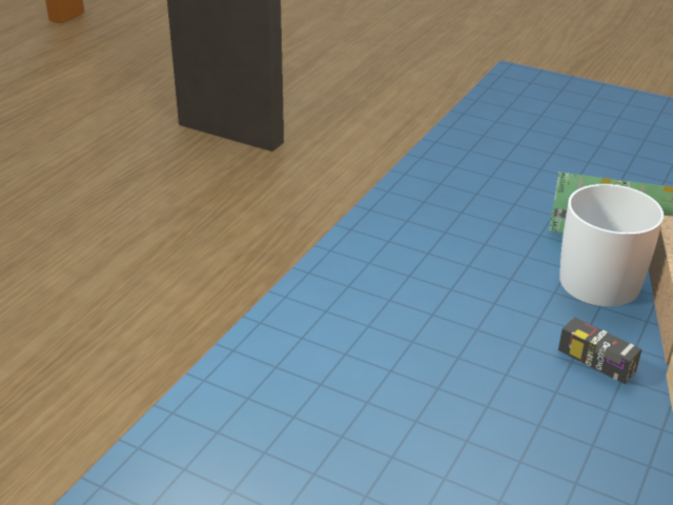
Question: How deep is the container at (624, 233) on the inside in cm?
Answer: 8.8

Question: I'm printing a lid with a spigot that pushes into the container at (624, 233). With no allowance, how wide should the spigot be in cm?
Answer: 9.1

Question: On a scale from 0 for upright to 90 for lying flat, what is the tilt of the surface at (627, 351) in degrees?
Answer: 89

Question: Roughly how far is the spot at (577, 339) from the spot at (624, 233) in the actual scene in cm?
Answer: 11.7

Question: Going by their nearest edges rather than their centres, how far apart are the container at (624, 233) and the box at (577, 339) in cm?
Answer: 6.3

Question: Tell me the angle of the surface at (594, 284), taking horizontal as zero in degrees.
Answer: 86

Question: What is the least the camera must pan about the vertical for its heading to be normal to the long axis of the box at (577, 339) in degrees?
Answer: 42

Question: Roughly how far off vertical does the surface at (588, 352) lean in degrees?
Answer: 0

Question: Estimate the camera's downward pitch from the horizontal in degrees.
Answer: 35

